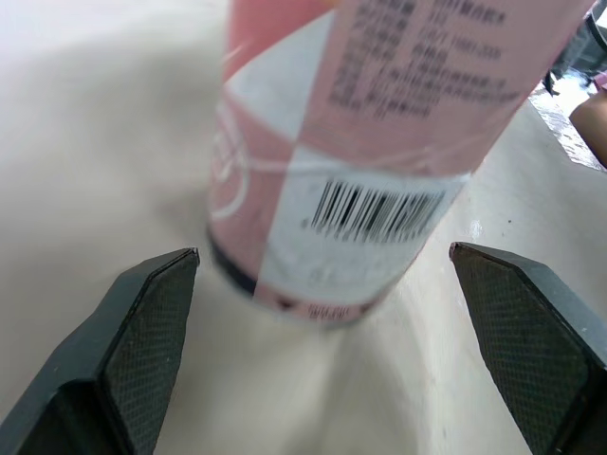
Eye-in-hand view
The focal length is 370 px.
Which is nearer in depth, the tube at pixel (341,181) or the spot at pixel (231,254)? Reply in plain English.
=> From the camera's viewpoint, the closer of the tube at pixel (341,181) and the spot at pixel (231,254) is the tube at pixel (341,181).
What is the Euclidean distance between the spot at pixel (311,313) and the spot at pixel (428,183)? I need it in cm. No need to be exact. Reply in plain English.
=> The real-world distance between the spot at pixel (311,313) and the spot at pixel (428,183) is approximately 5 cm.
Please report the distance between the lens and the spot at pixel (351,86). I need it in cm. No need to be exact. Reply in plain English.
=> The z-distance from the camera to the spot at pixel (351,86) is 6 cm.
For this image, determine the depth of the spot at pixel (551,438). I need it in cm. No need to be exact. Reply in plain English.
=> In this image, the depth of the spot at pixel (551,438) is roughly 6 cm.
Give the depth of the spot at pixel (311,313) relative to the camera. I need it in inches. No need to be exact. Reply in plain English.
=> The camera sees the spot at pixel (311,313) at a depth of 4 in.
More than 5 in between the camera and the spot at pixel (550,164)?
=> yep
